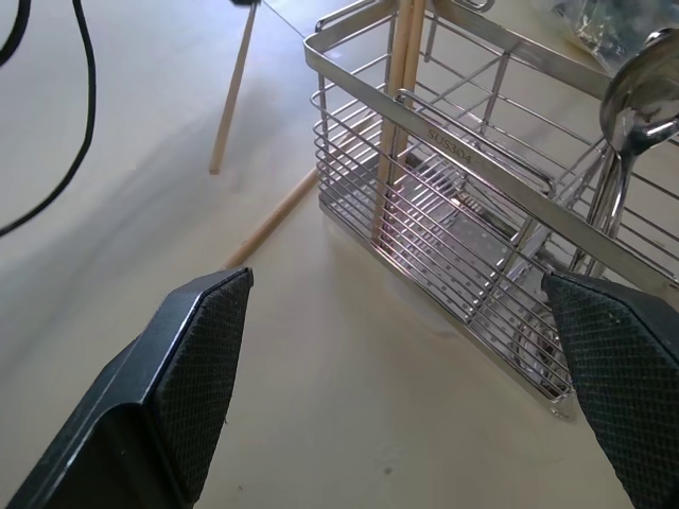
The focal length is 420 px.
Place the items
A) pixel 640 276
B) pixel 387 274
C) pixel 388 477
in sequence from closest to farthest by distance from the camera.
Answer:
pixel 640 276
pixel 388 477
pixel 387 274

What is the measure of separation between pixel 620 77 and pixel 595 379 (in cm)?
15.3

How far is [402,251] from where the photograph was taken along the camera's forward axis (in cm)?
31.0

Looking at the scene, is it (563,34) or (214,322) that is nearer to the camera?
(214,322)

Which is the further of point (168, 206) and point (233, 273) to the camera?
point (168, 206)

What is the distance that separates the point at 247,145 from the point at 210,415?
12.93 inches

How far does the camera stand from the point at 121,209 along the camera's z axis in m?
0.327

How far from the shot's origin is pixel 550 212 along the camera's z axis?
15.1 centimetres

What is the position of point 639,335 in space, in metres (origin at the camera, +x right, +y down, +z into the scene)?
(0.049, 0.013, 0.067)

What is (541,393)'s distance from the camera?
9.68 inches

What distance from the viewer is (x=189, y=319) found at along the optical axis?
0.225ft

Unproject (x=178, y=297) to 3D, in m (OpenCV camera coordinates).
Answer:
(-0.028, 0.008, 0.076)

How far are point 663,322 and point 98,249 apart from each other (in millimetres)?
328

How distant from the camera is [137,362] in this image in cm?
6.1

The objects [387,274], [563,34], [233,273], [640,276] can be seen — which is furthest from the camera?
[563,34]

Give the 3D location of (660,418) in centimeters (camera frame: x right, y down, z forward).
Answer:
(4.9, 2.5, 6.2)

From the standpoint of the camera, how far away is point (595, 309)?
0.080 m

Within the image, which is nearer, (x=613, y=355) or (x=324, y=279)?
(x=613, y=355)

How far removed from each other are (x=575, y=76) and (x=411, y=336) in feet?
0.557

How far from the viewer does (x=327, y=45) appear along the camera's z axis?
0.224 meters

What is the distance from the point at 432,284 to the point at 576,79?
14.9 centimetres

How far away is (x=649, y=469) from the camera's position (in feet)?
0.210

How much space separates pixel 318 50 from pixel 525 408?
23.4 cm
